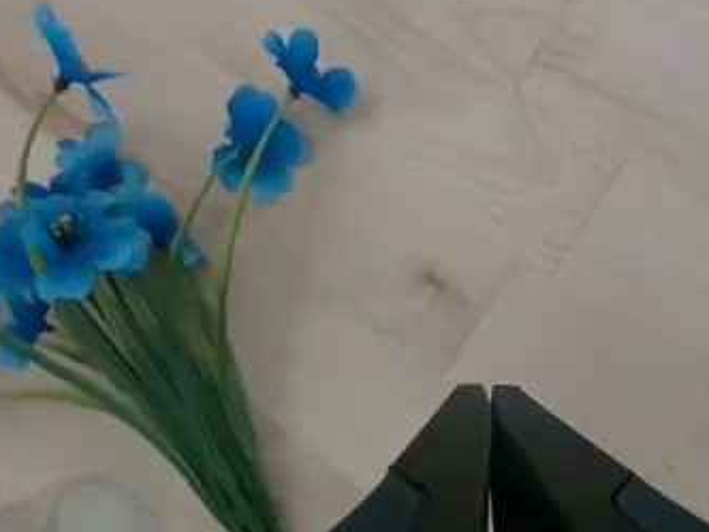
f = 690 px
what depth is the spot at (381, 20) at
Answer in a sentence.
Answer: The range from the camera to the spot at (381, 20) is 0.245 m.
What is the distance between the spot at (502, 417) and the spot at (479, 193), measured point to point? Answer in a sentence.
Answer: The vector from the spot at (502, 417) to the spot at (479, 193) has a length of 0.149 m.
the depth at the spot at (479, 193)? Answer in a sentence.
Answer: The range from the camera to the spot at (479, 193) is 0.229 m.
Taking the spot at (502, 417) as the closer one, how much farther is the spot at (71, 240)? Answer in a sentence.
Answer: Relative to the spot at (502, 417), the spot at (71, 240) is further back by 0.126 m.
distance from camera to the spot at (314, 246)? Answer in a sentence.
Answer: The range from the camera to the spot at (314, 246) is 0.247 m.
